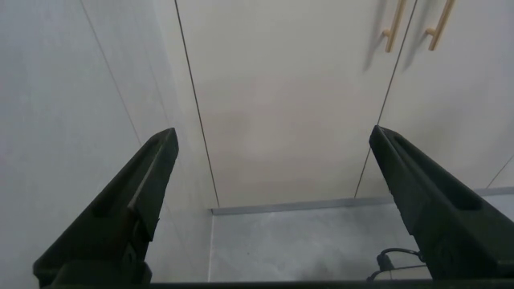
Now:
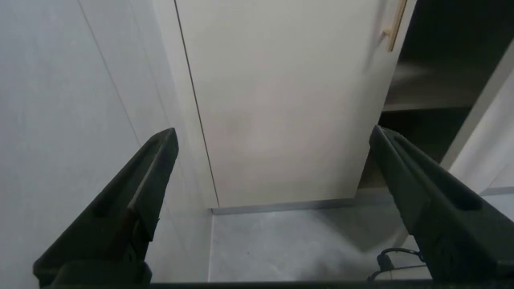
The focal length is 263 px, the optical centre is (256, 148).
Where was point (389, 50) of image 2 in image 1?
[388, 51]
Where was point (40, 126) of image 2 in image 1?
[40, 124]
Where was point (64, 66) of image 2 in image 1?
[64, 64]
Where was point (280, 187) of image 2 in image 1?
[280, 187]
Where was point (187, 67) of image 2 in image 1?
[187, 66]
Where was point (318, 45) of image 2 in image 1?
[318, 45]
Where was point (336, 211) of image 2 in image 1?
[336, 211]
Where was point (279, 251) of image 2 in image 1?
[279, 251]
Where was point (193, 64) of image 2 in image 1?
[193, 64]
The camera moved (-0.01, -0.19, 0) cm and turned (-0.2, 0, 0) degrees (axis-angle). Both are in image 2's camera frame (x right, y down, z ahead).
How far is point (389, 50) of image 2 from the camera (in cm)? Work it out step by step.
Same point in image 1: (388, 51)
Lens distortion: small
Without the rotation = (388, 51) rotated by (0.2, 0, 0) degrees = (388, 50)
Parallax in x = 388 - 389 = -1 px, too small to triangulate
Estimated depth ~ 47.0 cm
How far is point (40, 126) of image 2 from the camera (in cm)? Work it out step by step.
Same point in image 1: (40, 124)
Lens distortion: small
Without the rotation = (40, 124) rotated by (0.2, 0, 0) degrees = (40, 123)
Parallax in y = 123 - 126 = -3 px, too small to triangulate
Estimated depth ~ 16.8 cm
